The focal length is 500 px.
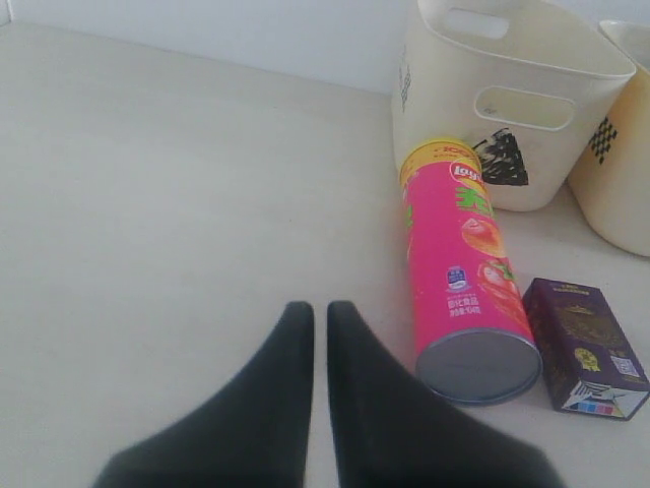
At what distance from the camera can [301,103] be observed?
0.597 m

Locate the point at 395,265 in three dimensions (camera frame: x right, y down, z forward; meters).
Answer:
(0.057, 0.035, 0.393)

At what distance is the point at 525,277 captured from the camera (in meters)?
0.409

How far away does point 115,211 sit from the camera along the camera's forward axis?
0.390 m

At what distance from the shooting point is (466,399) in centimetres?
30.4

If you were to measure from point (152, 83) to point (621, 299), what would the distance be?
1.685ft

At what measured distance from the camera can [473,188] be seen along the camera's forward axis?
37.4cm

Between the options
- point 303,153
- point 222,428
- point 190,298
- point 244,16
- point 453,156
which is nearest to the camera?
point 222,428

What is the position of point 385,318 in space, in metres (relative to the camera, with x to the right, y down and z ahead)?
(0.043, 0.068, 0.348)

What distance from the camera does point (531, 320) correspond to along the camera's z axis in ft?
1.133

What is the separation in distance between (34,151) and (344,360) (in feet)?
1.436

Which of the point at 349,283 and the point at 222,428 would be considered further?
the point at 349,283

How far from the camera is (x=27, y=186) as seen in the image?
39.6 cm

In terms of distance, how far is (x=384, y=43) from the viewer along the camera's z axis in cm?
62.0

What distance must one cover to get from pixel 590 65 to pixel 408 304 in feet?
0.980

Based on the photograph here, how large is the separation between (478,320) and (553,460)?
95 mm

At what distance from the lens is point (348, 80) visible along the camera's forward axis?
654mm

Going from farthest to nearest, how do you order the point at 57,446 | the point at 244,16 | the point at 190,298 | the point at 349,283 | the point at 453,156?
1. the point at 244,16
2. the point at 453,156
3. the point at 349,283
4. the point at 190,298
5. the point at 57,446

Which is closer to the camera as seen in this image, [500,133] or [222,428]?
[222,428]

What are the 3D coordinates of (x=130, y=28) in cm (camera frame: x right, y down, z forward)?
(-24.6, -24.6, 64.5)

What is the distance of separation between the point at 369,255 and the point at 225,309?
0.125 m

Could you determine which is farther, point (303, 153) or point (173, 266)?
point (303, 153)

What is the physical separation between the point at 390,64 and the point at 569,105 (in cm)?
26.1
